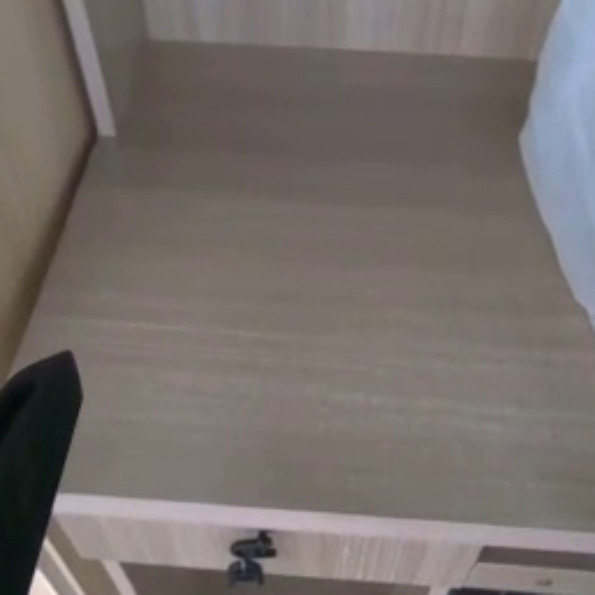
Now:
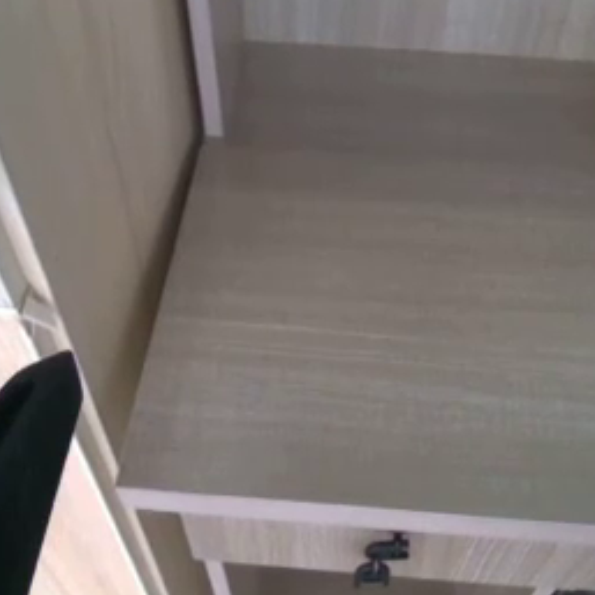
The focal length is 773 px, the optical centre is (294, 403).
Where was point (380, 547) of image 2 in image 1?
[245, 545]
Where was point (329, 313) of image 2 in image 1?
[205, 312]
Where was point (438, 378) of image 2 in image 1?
[308, 376]
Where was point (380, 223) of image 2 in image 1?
[267, 221]
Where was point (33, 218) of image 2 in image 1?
out of view
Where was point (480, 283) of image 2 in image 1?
[360, 280]
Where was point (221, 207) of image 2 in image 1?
[108, 206]
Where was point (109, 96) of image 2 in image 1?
out of view
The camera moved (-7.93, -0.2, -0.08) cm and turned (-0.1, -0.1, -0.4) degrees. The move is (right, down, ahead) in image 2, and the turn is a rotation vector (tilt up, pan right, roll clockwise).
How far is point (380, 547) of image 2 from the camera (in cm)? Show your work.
Match in image 1: (245, 545)
Lens distortion: small
Corrected for the turn = (245, 545) rotated by (0.1, 0.1, 0.4) degrees = (245, 543)
Parallax in x = 245 - 380 = -135 px
Pixels from centre = 245 - 294 = -49 px
Depth = (focal length * move right - pixels from centre * move ahead) / parallax = (773 * (-7.93) - (-49) * (-0.08)) / (-135) = (-6129.89 - 3.92) / (-135) = -6133.81 / (-135) = 45.4 cm
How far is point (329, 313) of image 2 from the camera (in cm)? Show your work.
Match in image 1: (205, 312)
Lens distortion: small
Corrected for the turn = (205, 312) rotated by (0.1, 0.1, 0.4) degrees = (207, 310)
Parallax in x = 207 - 329 = -122 px
Pixels from centre = 207 - 294 = -87 px
Depth = (focal length * move right - pixels from centre * move ahead) / parallax = (773 * (-7.93) - (-87) * (-0.08)) / (-122) = (-6129.89 - 6.96) / (-122) = -6136.85 / (-122) = 50.3 cm
